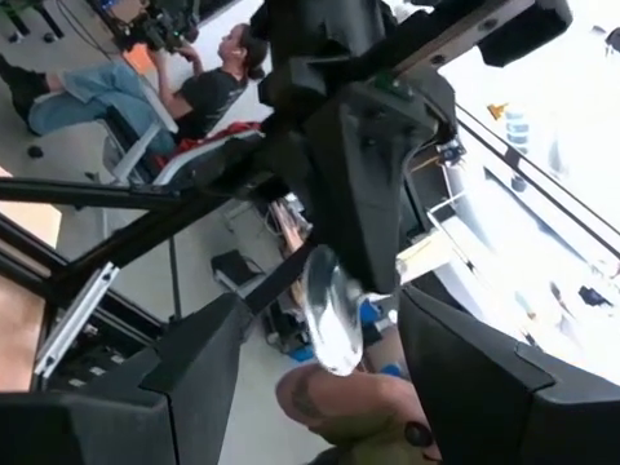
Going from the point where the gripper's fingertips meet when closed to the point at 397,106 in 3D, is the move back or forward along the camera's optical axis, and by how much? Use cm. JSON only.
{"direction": "forward", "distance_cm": 6.1}

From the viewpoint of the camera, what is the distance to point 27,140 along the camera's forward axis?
2196mm

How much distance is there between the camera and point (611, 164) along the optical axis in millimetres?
2800

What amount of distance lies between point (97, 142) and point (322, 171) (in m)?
3.24

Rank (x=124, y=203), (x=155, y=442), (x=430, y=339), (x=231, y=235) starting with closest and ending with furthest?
(x=155, y=442) → (x=430, y=339) → (x=124, y=203) → (x=231, y=235)

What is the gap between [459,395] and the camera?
0.08m

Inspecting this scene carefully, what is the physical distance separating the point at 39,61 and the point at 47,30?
40.2 centimetres

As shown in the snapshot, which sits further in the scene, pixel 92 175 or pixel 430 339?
pixel 92 175

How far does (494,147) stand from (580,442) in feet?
11.11

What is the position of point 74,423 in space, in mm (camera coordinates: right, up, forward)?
(-21, -17, 35)

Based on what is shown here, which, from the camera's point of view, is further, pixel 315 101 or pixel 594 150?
pixel 594 150

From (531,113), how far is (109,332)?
3387mm

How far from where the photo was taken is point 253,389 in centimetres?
313.0

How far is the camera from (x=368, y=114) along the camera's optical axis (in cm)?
17.0

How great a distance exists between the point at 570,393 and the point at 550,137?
11.786 ft

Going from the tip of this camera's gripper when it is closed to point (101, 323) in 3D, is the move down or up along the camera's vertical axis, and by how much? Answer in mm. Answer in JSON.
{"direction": "down", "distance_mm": 117}

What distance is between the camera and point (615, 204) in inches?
115.82

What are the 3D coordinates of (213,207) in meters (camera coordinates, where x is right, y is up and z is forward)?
(-0.123, 0.032, 0.525)

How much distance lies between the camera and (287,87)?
0.18m

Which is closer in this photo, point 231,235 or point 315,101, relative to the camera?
point 315,101

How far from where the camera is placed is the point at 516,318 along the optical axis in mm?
4368

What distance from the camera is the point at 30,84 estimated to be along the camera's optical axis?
2229 millimetres

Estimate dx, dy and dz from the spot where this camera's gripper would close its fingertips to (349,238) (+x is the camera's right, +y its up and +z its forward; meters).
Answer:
(0.013, 0.018, 0.061)

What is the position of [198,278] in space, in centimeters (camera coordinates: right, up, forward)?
(-91.1, -37.2, 334.1)

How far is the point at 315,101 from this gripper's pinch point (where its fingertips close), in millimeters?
109

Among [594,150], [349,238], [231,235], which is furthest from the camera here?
[231,235]

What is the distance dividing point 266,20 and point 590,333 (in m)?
4.29
